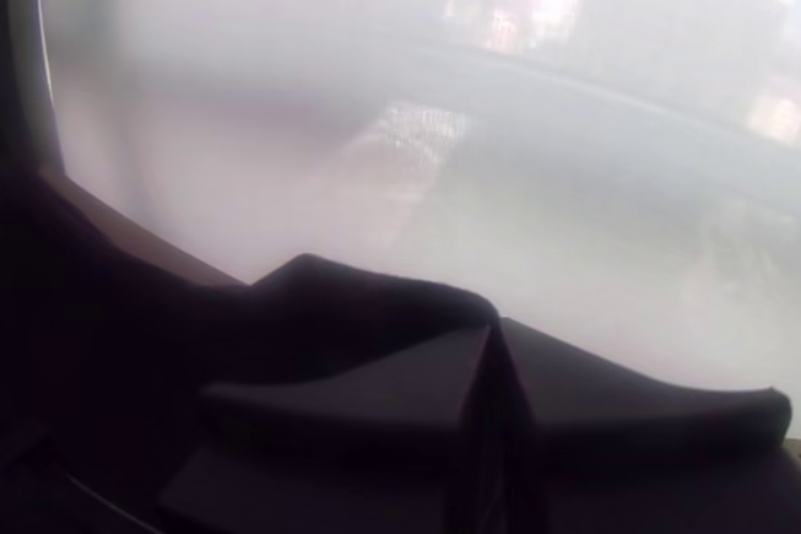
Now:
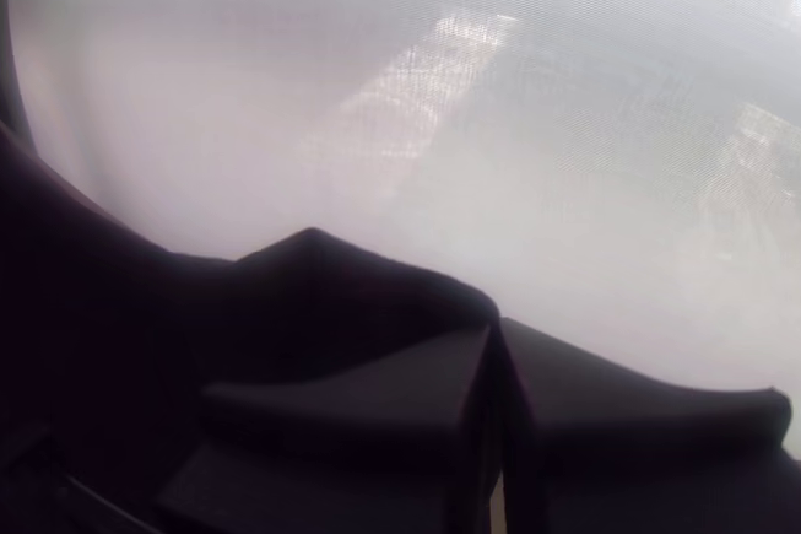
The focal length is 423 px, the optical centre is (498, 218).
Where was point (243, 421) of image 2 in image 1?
on the gripper
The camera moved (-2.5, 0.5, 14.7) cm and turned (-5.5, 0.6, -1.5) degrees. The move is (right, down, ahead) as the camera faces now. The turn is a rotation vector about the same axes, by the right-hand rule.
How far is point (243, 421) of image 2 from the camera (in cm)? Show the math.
In image 1: it moves with the camera, so can't triangulate
Depth ≈ 3.5 cm
